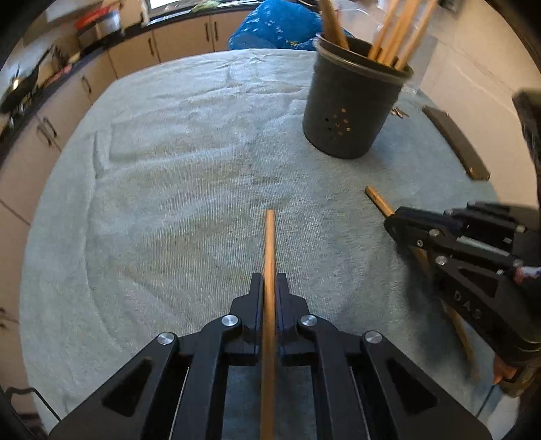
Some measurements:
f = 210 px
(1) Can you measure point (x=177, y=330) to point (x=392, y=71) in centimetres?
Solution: 22.0 cm
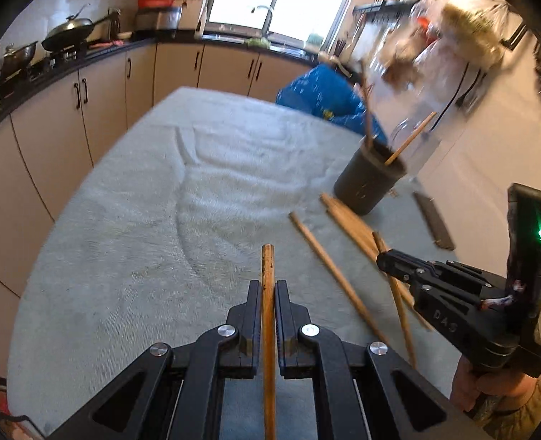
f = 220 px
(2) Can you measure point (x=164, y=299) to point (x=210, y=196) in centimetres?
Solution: 13.7 cm
